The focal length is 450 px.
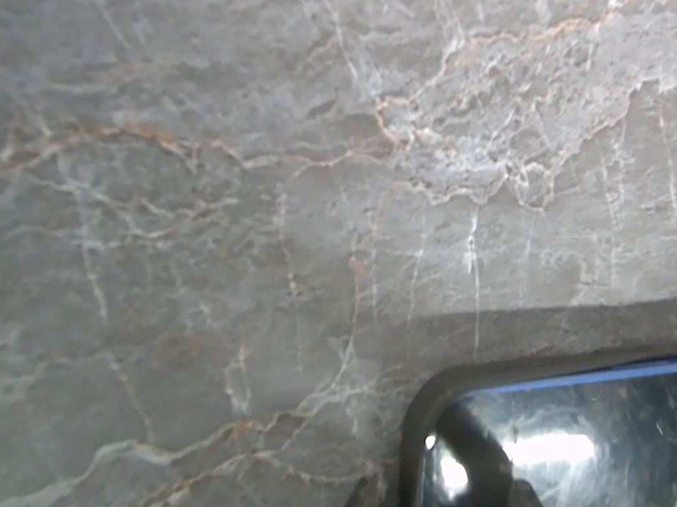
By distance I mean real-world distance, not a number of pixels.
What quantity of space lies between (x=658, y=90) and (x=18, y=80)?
135mm

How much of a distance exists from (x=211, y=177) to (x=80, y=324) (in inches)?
1.27

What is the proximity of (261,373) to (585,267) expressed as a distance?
7.9cm

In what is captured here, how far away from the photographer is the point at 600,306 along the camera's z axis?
0.105 metres

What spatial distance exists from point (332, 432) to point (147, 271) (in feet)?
0.152

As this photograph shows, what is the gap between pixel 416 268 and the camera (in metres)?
0.098

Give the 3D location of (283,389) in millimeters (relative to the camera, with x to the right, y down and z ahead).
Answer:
(-10, 26, 96)

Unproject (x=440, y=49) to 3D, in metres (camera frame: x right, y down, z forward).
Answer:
(0.022, -0.041, 0.094)

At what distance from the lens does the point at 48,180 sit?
0.288ft

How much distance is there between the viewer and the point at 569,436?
0.090m

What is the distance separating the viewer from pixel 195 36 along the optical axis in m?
0.088

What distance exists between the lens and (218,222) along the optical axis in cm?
9.2

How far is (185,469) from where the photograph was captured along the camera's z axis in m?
0.095

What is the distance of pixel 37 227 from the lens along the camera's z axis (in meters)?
0.088

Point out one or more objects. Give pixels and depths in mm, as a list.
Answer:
- black phone case [426,398]: 95 mm
